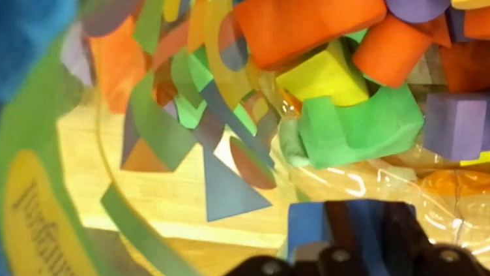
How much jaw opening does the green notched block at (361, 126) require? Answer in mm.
39 millimeters

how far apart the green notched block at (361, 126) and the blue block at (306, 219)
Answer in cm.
16.2 centimeters

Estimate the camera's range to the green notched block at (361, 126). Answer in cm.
31.3 centimeters

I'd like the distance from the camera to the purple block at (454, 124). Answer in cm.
28.0 centimeters

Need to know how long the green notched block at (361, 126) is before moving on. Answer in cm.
8.4 centimeters

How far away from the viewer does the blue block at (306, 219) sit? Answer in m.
0.165 meters

